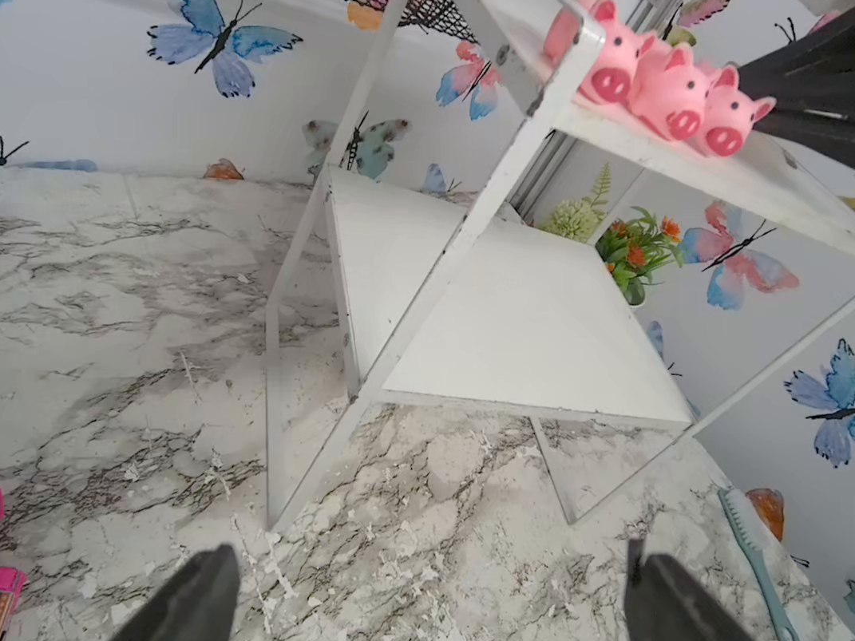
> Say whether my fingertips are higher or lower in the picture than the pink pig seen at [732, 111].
In the picture, the fingertips appear lower than the pink pig seen at [732, 111].
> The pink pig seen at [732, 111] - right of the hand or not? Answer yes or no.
Yes.
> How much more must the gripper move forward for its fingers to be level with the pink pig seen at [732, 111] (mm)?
156 millimeters ahead.
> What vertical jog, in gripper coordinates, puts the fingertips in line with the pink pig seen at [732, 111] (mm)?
You'd move 44 millimeters up.
